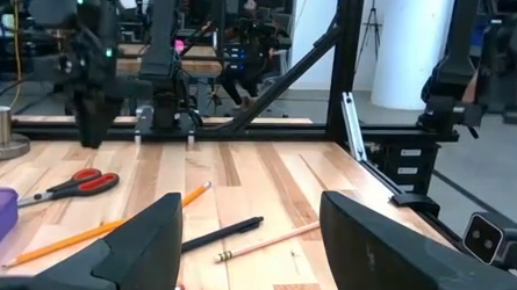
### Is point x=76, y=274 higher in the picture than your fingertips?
nope

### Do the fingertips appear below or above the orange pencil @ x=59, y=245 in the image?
above

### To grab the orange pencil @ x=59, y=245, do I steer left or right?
left

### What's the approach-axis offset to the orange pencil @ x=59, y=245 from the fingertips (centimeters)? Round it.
26 cm

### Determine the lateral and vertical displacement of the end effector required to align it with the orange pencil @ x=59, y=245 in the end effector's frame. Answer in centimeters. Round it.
left: 19 cm / down: 19 cm

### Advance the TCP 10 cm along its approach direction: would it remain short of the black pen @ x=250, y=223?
yep

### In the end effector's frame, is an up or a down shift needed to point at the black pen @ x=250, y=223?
down

